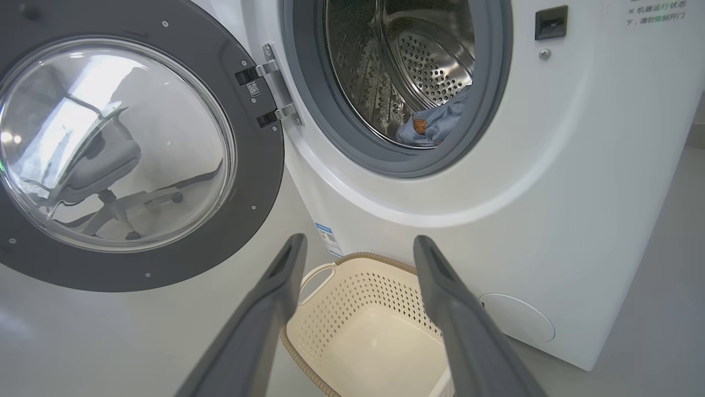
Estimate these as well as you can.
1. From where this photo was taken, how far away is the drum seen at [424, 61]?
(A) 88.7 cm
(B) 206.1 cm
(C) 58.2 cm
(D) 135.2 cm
C
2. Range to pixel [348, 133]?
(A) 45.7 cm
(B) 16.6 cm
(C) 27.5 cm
A
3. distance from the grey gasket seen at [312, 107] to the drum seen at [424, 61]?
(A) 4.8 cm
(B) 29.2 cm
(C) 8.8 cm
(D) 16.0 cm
B
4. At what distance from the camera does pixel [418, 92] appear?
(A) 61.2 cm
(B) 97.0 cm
A
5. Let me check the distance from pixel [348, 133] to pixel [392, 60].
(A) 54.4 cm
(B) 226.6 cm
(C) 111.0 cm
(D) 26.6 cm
D
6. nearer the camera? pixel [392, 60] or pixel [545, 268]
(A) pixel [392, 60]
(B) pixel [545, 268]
B
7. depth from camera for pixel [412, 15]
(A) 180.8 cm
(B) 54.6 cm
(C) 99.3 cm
B
